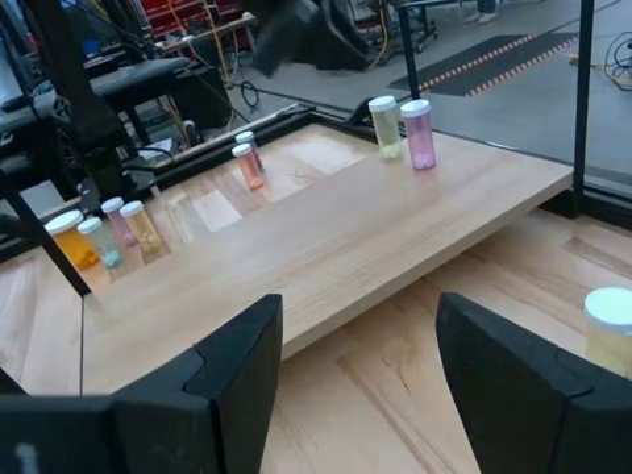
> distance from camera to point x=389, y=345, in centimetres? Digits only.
30.4
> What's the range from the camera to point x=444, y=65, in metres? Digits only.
4.070
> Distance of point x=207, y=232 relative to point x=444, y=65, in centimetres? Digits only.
412.9
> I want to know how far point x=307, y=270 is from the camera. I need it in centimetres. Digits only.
33.0
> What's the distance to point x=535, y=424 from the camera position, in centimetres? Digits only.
6.3
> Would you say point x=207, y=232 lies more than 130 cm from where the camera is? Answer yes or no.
no
